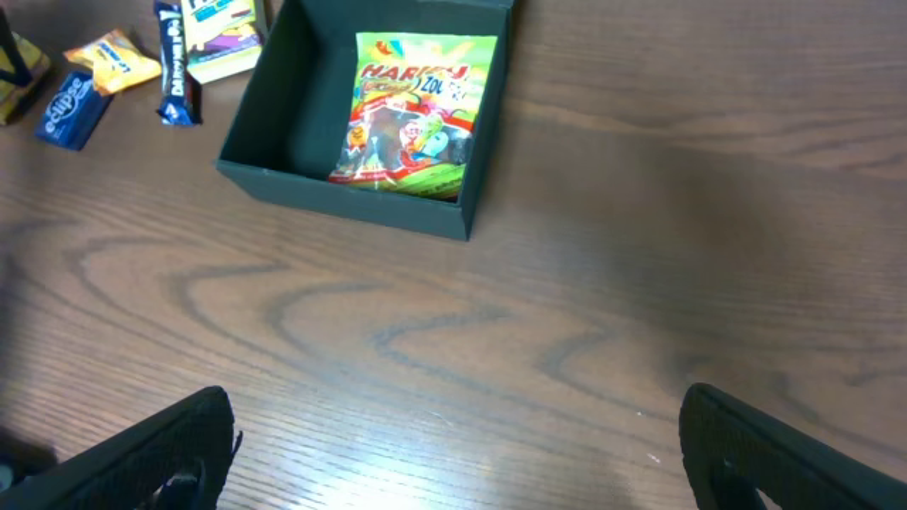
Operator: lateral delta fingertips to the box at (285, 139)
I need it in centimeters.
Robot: From here, 16.0 centimeters to the left.
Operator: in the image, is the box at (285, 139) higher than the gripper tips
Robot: Yes.
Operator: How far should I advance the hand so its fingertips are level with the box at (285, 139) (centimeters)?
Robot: It's 37.4 centimeters.
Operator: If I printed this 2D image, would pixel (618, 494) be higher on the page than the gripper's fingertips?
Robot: No.
